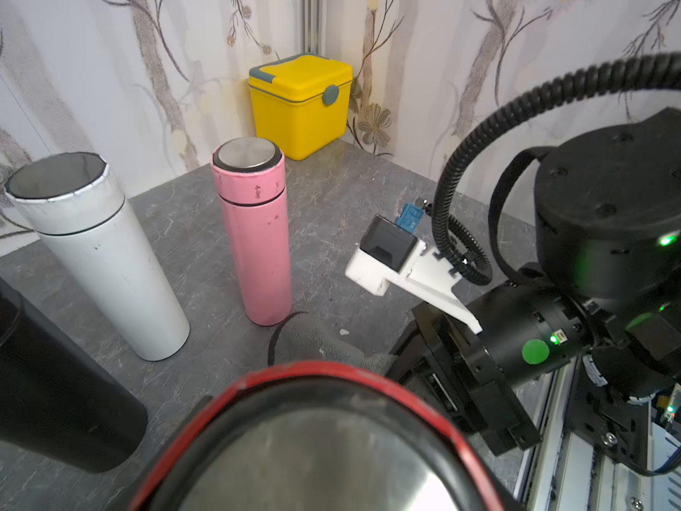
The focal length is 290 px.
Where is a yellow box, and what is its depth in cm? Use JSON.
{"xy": [301, 87], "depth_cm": 57.7}
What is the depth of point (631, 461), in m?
0.30
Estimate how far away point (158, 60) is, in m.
0.53
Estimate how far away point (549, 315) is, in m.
0.17
